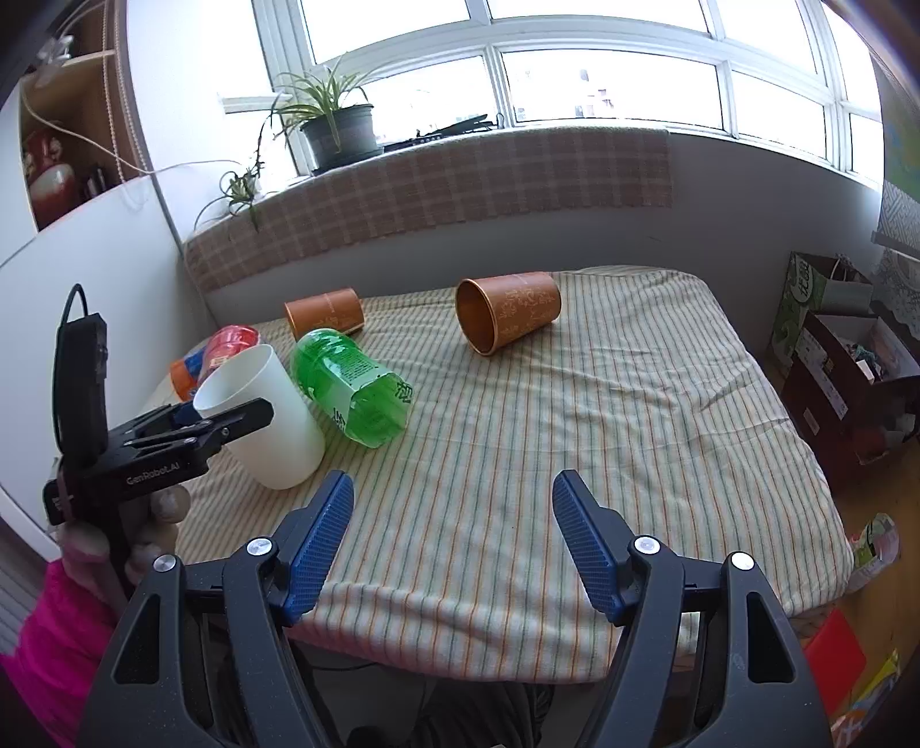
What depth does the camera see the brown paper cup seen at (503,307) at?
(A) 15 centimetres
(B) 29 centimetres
(B) 29 centimetres
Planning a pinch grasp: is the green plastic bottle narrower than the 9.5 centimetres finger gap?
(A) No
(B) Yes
(B) Yes
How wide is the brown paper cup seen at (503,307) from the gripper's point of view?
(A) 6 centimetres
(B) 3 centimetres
(A) 6 centimetres
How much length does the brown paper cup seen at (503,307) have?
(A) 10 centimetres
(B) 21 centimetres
(A) 10 centimetres
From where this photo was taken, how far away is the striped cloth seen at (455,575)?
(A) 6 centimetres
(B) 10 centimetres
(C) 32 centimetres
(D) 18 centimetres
(D) 18 centimetres
